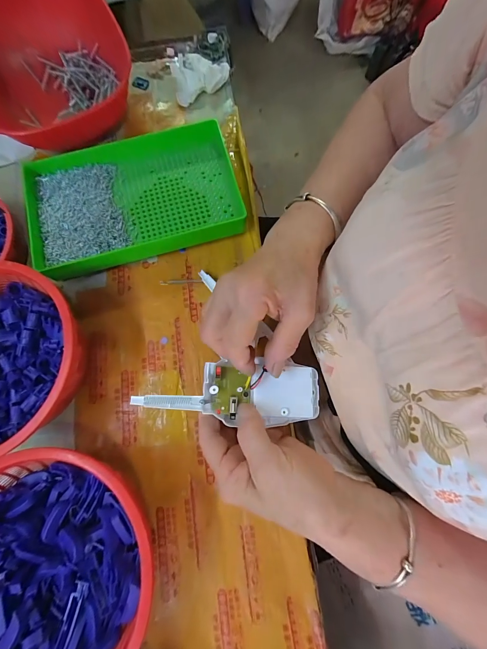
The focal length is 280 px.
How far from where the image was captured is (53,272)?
0.309 m

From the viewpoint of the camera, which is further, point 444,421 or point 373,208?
point 373,208

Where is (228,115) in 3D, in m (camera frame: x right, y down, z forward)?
(-0.021, -0.293, 0.390)

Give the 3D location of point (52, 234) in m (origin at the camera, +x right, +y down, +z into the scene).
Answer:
(-0.224, -0.106, 0.327)

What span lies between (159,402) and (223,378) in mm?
59

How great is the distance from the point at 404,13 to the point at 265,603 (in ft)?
6.347

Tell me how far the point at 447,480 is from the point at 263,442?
114 millimetres

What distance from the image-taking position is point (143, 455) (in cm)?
29.5

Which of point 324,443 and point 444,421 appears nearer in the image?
point 444,421

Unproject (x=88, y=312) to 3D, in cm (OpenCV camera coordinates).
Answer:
(-18.2, -1.4, 32.8)

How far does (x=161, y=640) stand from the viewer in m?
0.259

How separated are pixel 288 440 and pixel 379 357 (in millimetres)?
108

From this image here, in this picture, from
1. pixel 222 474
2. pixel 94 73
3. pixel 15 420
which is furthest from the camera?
pixel 94 73

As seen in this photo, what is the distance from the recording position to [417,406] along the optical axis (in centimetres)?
17.5

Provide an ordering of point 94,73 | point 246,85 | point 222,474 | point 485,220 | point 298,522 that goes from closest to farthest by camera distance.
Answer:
point 485,220, point 298,522, point 222,474, point 94,73, point 246,85

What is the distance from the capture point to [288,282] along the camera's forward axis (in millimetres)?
216

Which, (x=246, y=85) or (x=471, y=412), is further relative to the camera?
(x=246, y=85)

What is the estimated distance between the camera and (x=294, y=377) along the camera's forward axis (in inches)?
10.21

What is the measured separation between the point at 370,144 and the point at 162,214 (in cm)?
24.0

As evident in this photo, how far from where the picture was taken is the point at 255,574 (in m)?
0.265

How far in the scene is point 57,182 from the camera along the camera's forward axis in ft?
1.118

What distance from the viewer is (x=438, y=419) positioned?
0.163 metres

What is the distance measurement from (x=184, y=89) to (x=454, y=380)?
0.473 meters
